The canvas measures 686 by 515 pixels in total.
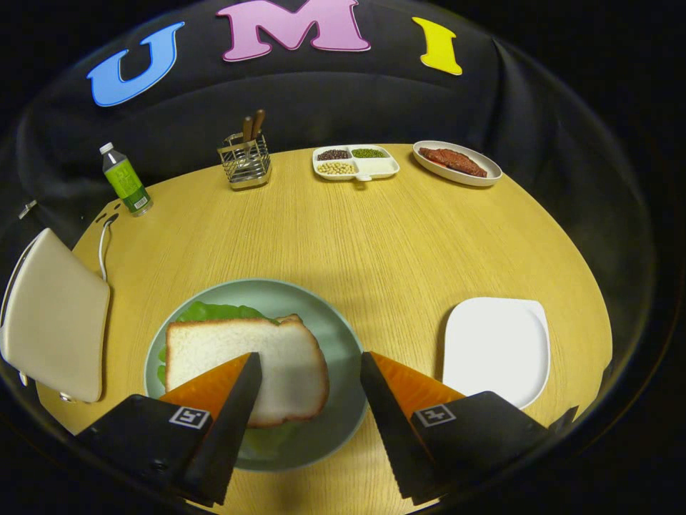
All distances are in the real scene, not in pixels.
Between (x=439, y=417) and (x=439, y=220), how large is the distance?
0.308m

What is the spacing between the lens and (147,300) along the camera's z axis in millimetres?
225

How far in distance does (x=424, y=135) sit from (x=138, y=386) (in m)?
0.873

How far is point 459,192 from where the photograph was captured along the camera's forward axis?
37.7 cm

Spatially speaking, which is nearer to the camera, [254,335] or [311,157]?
[254,335]

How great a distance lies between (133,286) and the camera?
240mm

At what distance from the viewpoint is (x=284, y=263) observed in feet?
0.898

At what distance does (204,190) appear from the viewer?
16.08 inches

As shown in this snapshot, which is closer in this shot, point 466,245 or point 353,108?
point 466,245

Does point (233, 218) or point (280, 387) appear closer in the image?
point (280, 387)

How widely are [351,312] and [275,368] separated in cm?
10.6

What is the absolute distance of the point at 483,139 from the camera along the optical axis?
612 millimetres

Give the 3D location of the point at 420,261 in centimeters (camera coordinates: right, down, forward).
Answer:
(9.4, 0.5, 27.2)

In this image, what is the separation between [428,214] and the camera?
0.331 meters

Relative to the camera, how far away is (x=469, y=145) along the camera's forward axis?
63.1 centimetres

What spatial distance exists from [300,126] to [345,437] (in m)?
0.663

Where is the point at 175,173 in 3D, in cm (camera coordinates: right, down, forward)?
(-45.8, -28.2, 49.4)
